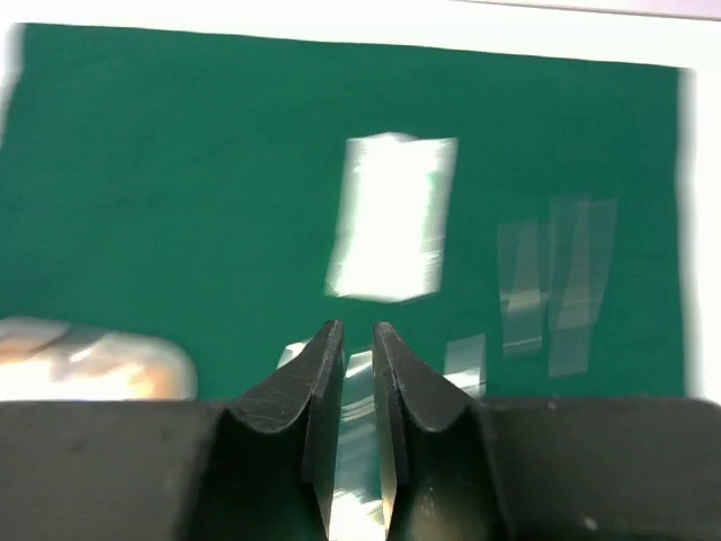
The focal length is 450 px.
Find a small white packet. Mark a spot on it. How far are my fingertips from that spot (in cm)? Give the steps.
Where the fingertips would meet: pixel (349, 325), depth ≈ 14.9 cm
Small white packet: pixel (389, 214), depth ≈ 34.8 cm
Ahead = object depth - fingertip depth = 34.8 - 14.9 = 19.9 cm
Right of the fingertips ≈ 2.7 cm
Down from the fingertips ≈ -6.1 cm
Total distance = √(ahead² + right² + down²) = √(19.9² + 2.7² + (-6.1)²) = 21.0 cm
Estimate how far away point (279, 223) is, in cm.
35.2
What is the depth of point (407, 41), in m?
0.389
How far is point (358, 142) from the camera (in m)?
0.364
